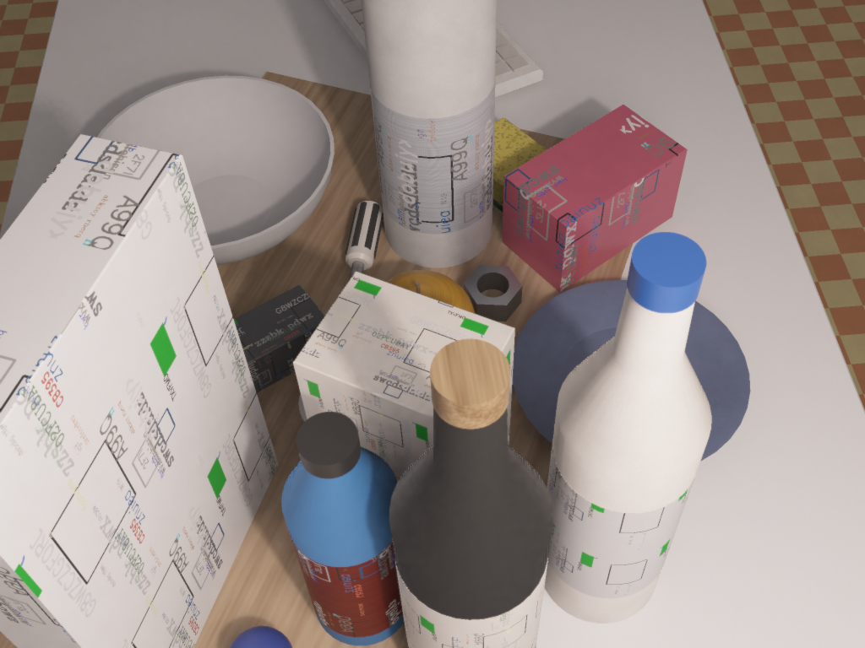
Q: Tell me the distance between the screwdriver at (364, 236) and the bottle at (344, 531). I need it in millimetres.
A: 338 mm.
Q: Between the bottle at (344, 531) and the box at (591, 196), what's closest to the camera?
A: The bottle.
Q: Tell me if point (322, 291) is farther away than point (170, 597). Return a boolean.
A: True
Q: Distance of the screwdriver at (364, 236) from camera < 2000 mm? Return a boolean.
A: True
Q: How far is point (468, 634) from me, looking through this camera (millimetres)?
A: 491 mm.
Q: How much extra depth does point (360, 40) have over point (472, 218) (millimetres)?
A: 190 mm.
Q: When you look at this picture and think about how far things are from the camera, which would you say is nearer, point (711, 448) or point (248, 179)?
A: Point (711, 448).
